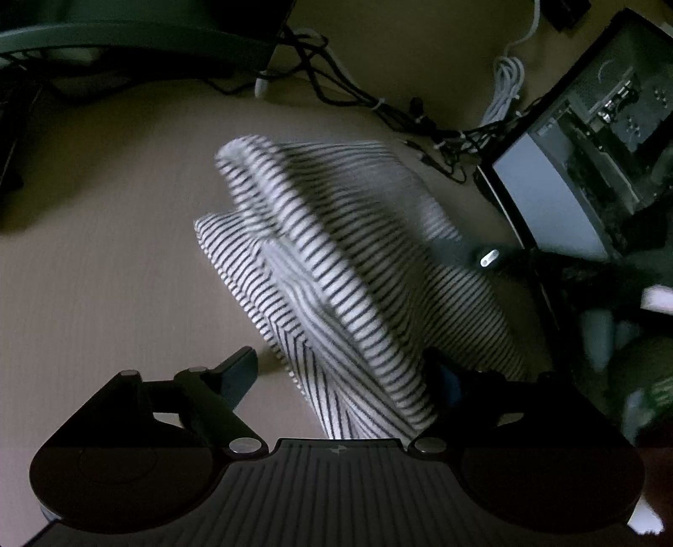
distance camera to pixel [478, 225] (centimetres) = 37.4
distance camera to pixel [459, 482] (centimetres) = 4.9
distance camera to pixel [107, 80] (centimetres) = 19.8
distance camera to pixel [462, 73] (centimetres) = 35.2
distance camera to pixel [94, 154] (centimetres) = 16.8
